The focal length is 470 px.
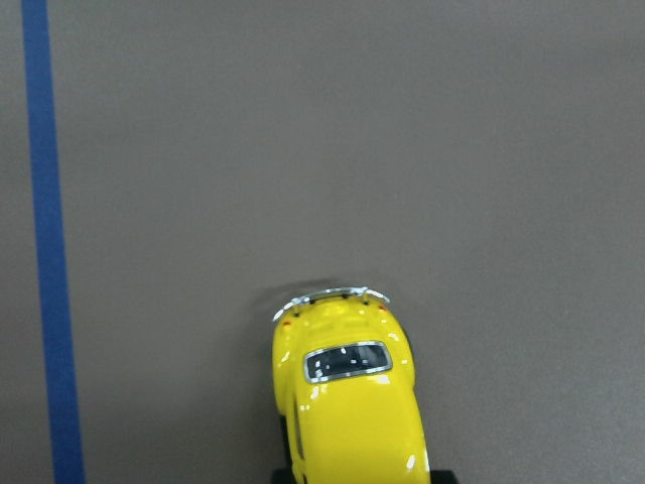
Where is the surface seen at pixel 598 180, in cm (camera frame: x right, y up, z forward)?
(11.4, 2.5, 19.3)

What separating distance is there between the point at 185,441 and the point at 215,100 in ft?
0.437

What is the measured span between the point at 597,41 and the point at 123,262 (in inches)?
8.76

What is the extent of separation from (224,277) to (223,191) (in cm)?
3.5

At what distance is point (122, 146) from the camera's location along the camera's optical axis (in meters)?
0.188

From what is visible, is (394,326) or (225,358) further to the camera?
(225,358)

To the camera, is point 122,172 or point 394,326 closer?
point 394,326

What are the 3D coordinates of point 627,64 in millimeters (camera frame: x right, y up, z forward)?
(134, 78, 204)

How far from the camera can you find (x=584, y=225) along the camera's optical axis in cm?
18.9

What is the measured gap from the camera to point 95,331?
0.571 feet

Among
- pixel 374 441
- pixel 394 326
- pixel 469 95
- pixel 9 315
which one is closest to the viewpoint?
pixel 374 441

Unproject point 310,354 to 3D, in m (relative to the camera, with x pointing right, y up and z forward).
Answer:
(-0.003, -0.034, 0.137)

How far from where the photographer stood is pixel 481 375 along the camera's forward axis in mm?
176

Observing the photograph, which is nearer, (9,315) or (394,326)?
(394,326)

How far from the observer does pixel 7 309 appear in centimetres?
17.4

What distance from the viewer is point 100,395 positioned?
0.170 meters

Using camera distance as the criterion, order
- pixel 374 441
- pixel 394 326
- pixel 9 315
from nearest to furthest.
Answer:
pixel 374 441 → pixel 394 326 → pixel 9 315

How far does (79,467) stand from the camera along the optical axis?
0.541 ft

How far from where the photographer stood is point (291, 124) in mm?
192

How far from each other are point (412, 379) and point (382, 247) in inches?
2.36

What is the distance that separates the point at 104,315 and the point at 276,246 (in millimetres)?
70

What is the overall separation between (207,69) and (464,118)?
11.0cm

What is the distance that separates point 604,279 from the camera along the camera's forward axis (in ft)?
0.607
